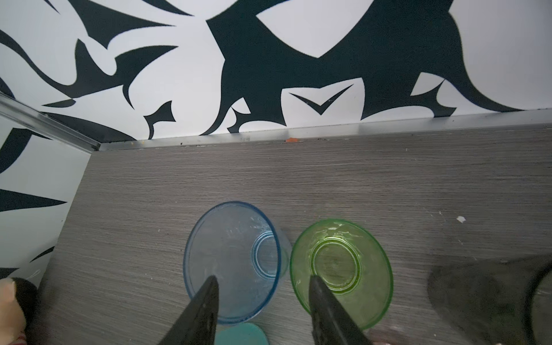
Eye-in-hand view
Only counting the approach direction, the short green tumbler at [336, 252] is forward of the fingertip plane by 12.0 cm.
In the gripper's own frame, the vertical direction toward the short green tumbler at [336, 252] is down.
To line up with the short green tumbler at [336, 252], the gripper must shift right.
